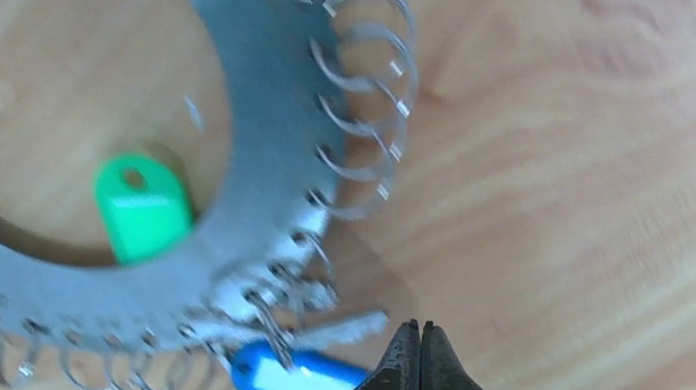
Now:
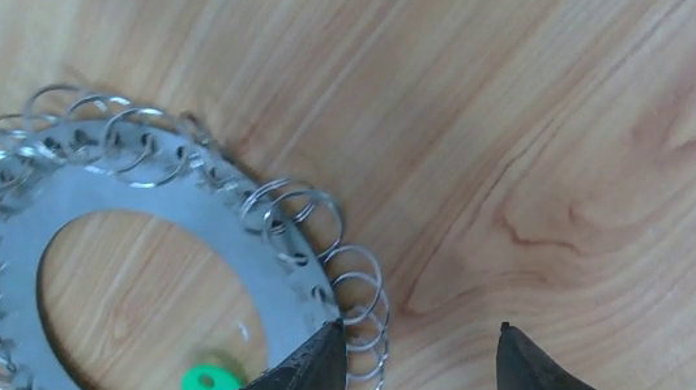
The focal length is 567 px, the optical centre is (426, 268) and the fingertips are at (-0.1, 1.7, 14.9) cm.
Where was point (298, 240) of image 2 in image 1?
out of view
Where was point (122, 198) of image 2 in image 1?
out of view
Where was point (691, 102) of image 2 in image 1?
out of view
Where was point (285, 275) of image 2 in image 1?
[271, 20]
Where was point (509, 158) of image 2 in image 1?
out of view
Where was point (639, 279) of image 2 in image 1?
out of view
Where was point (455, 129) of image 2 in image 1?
out of view
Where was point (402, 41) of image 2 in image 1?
out of view
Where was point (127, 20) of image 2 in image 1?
out of view
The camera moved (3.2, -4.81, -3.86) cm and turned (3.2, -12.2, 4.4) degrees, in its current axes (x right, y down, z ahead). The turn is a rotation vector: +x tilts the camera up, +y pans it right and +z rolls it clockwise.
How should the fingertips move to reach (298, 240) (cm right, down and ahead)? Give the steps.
Match in image 1: out of view, so can't triangulate
Estimated depth ≈ 16.6 cm
Right of the camera = (x - centre x) × depth / focal length = (298 - 426) × 16.6 / 567 = -3.7 cm
Down from the camera = (y - centre y) × depth / focal length = (240 - 268) × 16.6 / 567 = -0.8 cm
From the fingertips = (right, down, depth) - fingertips = (-3.7, -0.8, 16.6) - (-0.1, 1.7, 14.9) = (-3.6, -2.5, 1.7) cm
Between the fingers? no
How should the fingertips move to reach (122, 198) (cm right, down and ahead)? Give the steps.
Match in image 1: out of view, so can't triangulate
Estimated depth ≈ 17.2 cm
Right of the camera = (x - centre x) × depth / focal length = (122 - 426) × 17.2 / 567 = -9.2 cm
Down from the camera = (y - centre y) × depth / focal length = (198 - 268) × 17.2 / 567 = -2.1 cm
From the fingertips = (right, down, depth) - fingertips = (-9.2, -2.1, 17.2) - (-0.1, 1.7, 14.9) = (-9.1, -3.8, 2.3) cm
Between the fingers? no
